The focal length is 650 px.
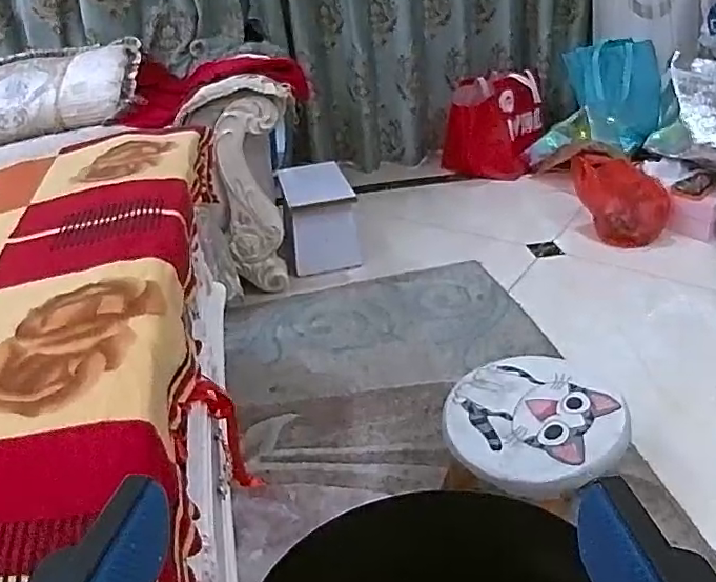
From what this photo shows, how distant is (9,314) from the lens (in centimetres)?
57.5

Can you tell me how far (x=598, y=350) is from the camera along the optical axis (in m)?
1.271

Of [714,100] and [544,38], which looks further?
[544,38]

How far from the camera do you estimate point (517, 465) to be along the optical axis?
0.801m

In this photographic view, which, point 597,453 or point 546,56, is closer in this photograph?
point 597,453

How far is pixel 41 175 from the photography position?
97.7 cm

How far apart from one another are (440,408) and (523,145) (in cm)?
130.3

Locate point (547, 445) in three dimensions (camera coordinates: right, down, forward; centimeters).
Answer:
(25.1, 20.4, 81.9)

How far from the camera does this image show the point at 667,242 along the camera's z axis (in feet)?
5.479

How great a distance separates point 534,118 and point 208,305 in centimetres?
147.2

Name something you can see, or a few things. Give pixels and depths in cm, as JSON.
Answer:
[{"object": "black-lined trash bin", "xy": [360, 581], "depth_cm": 37.1}, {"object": "small cat-face stool", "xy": [535, 418], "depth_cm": 86.3}]

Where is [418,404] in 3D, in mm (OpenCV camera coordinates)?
(111, 206, 1167)

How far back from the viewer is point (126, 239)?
0.705m

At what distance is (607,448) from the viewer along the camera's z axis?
2.615ft

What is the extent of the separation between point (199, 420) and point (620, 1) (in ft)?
6.588

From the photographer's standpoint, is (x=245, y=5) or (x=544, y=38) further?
(x=544, y=38)

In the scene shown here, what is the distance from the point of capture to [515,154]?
2.149m

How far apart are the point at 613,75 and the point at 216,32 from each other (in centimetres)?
126.8
